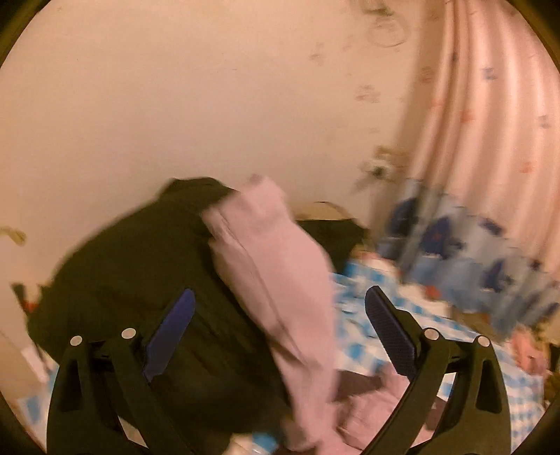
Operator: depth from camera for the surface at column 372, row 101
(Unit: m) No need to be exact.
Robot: 0.90 meters
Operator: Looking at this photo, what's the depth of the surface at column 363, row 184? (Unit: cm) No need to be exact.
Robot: 103 centimeters
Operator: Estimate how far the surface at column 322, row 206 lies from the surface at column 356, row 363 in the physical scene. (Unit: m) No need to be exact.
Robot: 0.71 meters
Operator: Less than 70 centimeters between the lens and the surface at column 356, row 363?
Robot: yes
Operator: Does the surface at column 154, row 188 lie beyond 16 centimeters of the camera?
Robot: yes
